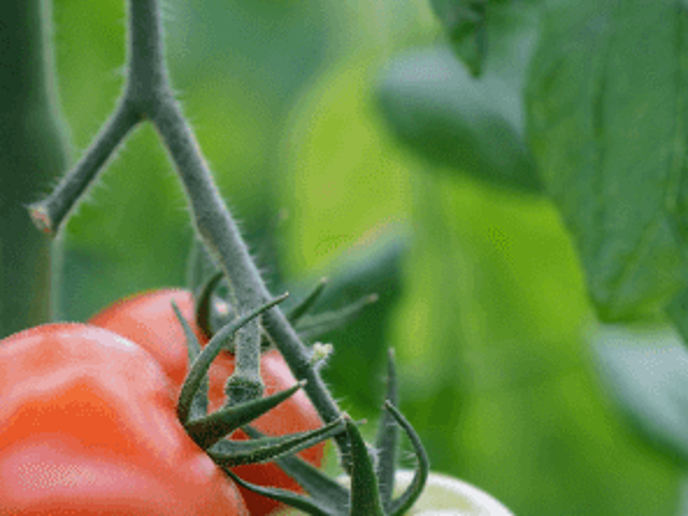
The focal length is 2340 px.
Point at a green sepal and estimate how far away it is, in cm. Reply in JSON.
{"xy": [389, 438], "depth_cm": 41.7}
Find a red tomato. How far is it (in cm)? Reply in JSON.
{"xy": [68, 510], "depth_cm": 37.8}
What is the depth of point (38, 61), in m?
0.447
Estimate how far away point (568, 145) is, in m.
0.449
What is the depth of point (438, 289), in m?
0.727
